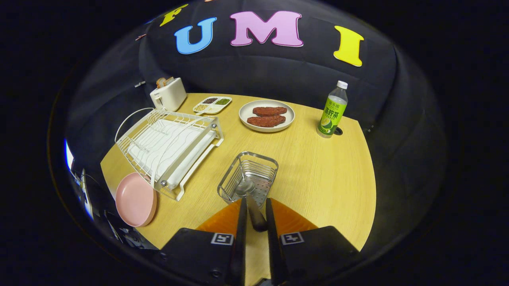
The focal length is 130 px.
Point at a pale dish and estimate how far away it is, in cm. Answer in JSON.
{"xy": [246, 113], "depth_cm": 48.0}
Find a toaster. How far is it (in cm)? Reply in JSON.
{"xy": [168, 95], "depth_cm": 45.3}
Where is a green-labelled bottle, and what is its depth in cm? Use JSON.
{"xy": [332, 111], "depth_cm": 32.7}
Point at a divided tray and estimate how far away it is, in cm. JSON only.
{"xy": [212, 104], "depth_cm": 53.8}
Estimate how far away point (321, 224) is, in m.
0.217
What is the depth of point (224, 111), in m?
0.512
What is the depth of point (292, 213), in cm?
10.4
